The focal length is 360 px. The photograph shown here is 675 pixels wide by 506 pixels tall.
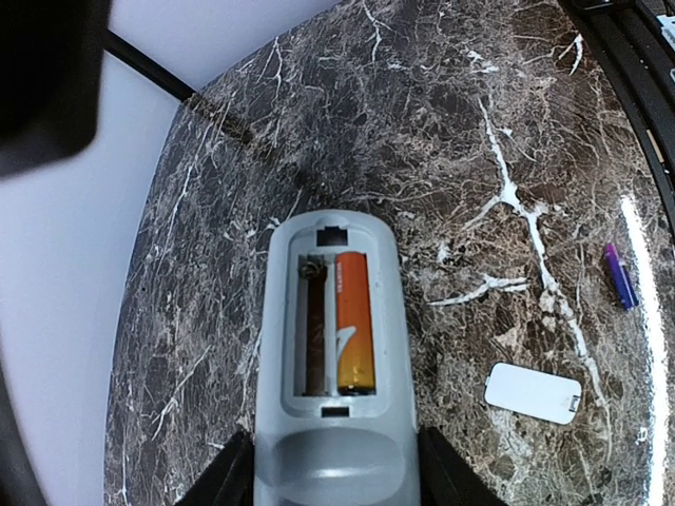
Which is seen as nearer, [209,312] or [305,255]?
[305,255]

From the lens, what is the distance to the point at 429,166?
0.29m

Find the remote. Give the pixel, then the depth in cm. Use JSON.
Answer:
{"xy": [386, 316], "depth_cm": 10.2}

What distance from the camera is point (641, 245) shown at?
0.17m

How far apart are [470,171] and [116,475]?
2.014ft

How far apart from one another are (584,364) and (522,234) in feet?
0.32

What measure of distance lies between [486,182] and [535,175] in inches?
1.52

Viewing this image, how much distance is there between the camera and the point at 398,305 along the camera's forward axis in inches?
4.21

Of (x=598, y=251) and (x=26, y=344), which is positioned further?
(x=26, y=344)

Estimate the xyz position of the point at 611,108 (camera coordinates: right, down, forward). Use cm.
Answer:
(21.9, -11.4, 20.5)

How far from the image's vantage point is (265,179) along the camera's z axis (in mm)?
413

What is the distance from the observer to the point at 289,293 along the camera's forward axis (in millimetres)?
108

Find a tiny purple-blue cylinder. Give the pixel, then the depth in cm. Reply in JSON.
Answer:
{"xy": [619, 276], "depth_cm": 17.3}

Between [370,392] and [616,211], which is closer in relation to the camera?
[370,392]

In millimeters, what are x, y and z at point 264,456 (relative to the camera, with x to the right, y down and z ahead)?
(-16, 50, 79)

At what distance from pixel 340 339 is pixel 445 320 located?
0.535 feet

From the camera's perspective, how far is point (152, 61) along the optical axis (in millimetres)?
678

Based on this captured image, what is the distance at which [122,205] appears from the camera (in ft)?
2.00

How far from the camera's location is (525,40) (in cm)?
26.8
